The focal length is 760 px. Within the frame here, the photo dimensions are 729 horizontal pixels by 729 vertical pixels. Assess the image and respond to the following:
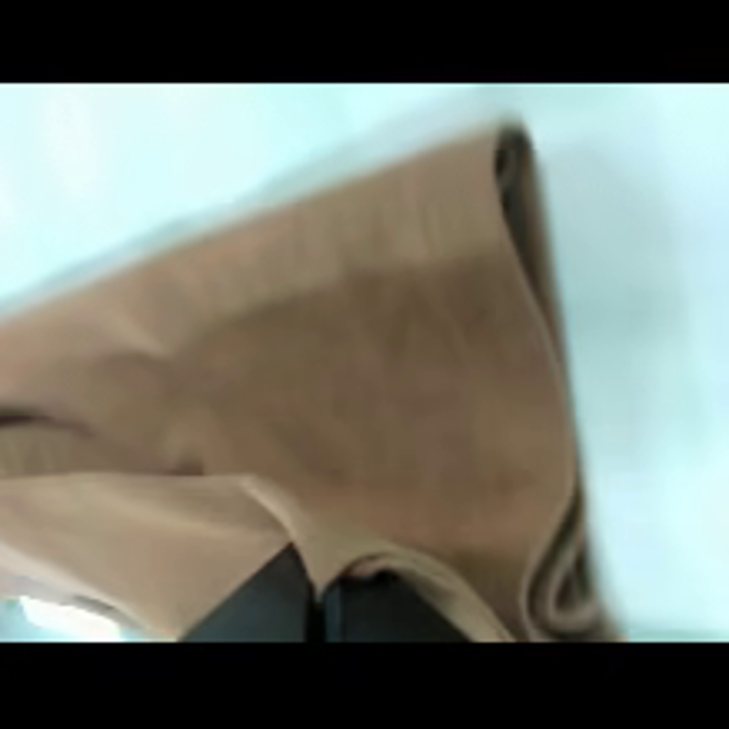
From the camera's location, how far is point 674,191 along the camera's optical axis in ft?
0.564

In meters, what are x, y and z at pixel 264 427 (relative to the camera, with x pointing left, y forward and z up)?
(0.035, 0.263, -0.022)

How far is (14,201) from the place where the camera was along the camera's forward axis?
1.150 feet

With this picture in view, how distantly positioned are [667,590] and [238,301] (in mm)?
159

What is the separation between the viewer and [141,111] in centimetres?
27.8

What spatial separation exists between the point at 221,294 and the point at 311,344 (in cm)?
4.3

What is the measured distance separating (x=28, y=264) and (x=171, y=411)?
12.7 cm

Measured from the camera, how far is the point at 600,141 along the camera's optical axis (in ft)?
0.587

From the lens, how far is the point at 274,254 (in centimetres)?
25.0

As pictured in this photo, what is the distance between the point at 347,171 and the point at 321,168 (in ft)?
0.034

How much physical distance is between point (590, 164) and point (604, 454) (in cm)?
7.0

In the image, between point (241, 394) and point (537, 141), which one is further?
point (241, 394)

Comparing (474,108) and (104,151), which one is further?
(104,151)

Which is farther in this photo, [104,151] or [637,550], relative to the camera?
[104,151]

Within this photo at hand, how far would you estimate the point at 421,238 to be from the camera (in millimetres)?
215

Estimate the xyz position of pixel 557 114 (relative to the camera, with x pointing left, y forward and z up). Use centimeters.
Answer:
(-4.4, 18.3, 5.8)

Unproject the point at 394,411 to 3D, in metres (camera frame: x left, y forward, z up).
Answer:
(-0.009, 0.232, -0.014)

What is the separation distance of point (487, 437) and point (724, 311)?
0.228 ft

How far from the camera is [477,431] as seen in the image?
0.714ft

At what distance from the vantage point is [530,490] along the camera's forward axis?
0.210 m

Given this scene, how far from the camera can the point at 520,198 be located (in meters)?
0.193
